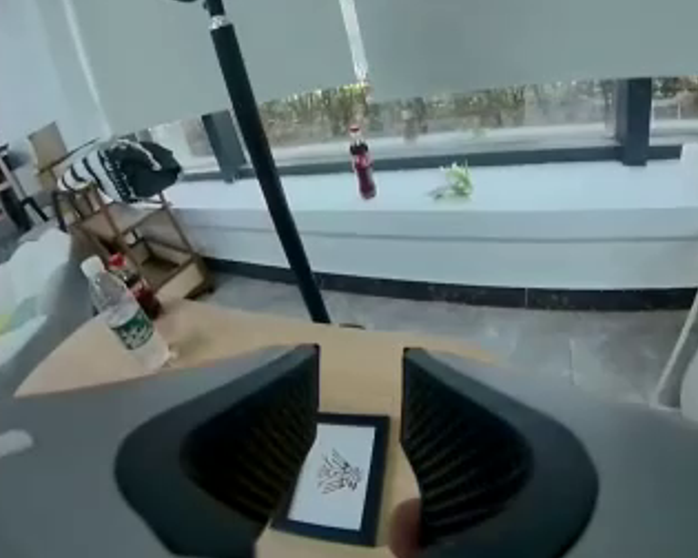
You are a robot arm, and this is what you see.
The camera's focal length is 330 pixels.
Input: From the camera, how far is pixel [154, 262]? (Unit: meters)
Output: 1.806
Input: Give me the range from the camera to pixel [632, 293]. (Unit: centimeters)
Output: 87.3
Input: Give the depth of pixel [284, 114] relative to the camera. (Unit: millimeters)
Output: 1370
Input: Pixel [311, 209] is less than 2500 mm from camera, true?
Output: Yes
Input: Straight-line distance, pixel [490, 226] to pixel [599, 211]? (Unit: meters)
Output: 0.300
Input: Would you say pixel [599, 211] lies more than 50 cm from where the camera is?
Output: Yes
